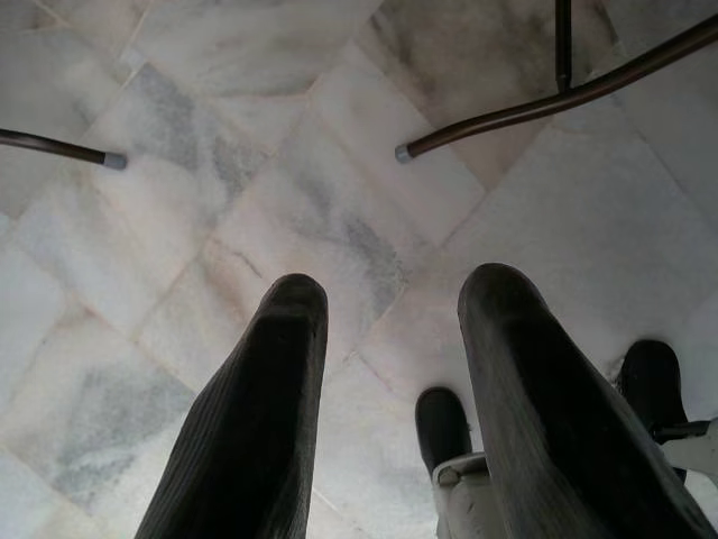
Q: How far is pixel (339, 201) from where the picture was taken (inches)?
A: ~26.7 in.
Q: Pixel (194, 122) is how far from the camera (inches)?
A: ~27.8 in.
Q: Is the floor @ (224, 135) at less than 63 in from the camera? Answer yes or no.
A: Yes.
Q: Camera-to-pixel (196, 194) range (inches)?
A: ~27.5 in.
